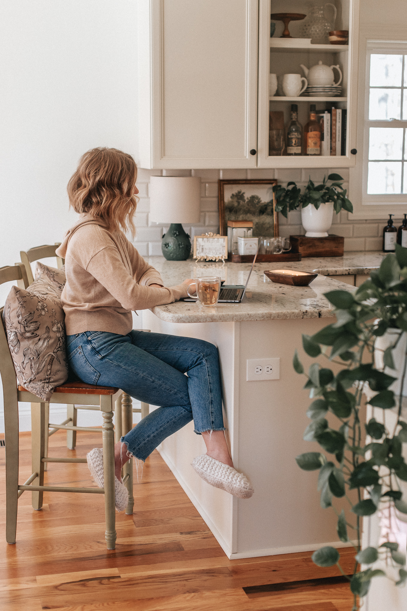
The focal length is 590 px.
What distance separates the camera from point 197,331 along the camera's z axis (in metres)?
2.38

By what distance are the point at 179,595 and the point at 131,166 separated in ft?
4.76

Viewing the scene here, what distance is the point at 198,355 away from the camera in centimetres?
212

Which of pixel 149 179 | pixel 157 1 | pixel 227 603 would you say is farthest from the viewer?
pixel 149 179

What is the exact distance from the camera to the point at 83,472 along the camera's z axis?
2.77 meters

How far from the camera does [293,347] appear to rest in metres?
2.03

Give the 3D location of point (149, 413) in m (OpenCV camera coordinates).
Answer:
(-0.27, 0.53, 2.93)

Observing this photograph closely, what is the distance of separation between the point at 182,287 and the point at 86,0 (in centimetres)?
177

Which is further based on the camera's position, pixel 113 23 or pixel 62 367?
pixel 113 23

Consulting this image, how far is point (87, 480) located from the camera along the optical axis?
8.80 feet

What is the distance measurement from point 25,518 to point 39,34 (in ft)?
7.49

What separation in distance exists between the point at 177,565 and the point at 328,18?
2616 mm

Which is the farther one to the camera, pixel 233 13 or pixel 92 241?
pixel 233 13

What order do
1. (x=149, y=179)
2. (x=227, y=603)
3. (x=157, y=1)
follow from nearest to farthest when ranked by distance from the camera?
(x=227, y=603) → (x=157, y=1) → (x=149, y=179)

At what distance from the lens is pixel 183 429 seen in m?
2.57

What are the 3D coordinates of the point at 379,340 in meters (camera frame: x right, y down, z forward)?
(0.30, 0.06, 1.02)

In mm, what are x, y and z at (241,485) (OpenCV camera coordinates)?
(124, 587, 1940)

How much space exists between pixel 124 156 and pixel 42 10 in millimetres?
1343

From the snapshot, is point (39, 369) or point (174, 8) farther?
point (174, 8)

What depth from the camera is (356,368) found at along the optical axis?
0.88 metres

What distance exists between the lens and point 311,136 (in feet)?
10.0

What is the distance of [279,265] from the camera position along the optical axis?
2.98 meters

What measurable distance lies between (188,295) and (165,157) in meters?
0.99
